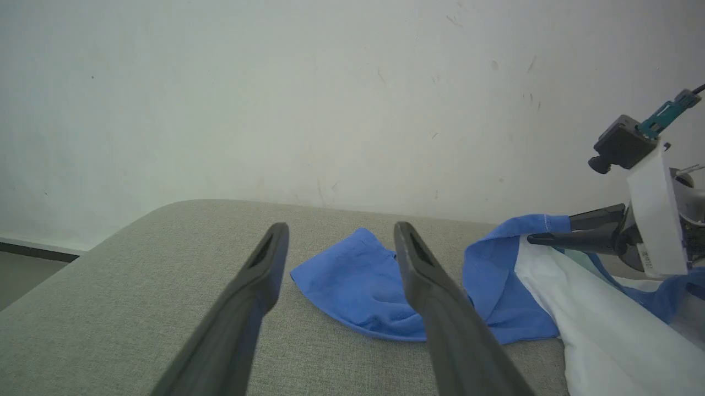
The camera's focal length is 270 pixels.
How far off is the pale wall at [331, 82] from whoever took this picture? ~533 millimeters
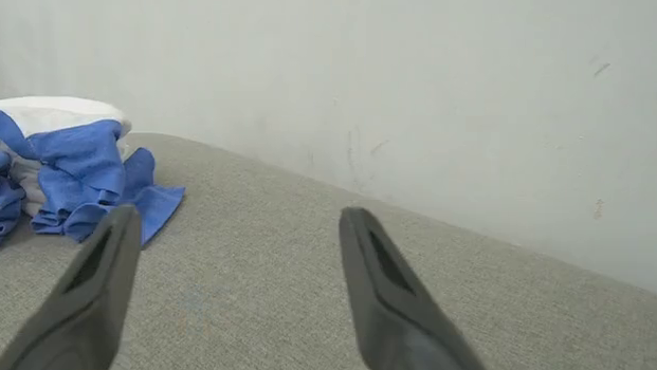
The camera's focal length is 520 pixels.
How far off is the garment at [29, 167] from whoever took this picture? ~411 millimeters
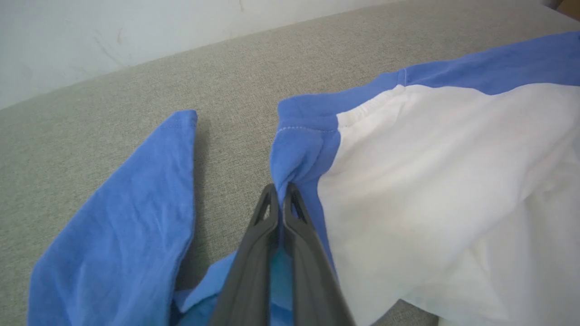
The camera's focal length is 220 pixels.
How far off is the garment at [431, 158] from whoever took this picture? ~167 millimeters
